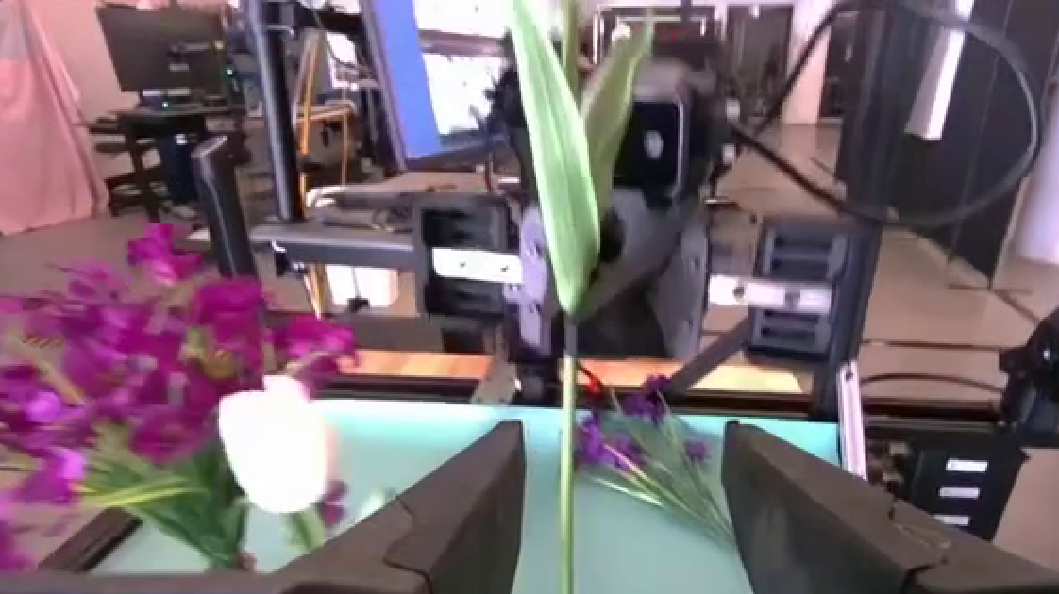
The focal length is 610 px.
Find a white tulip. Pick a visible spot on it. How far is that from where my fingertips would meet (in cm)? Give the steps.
Where the fingertips would meet: pixel (628, 448), depth ≈ 11.0 cm
White tulip: pixel (274, 430), depth ≈ 20.3 cm
Forward = object depth − fingertip depth = 20.3 − 11.0 = 9.3 cm
Right of the fingertips ≈ -10.9 cm
Down from the fingertips ≈ 1.1 cm
Distance = √(forward² + right² + down²) = √(9.3² + (-10.9)² + 1.1²) = 14.4 cm
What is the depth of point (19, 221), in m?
4.52
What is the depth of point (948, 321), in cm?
322.0
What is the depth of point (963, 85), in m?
3.70
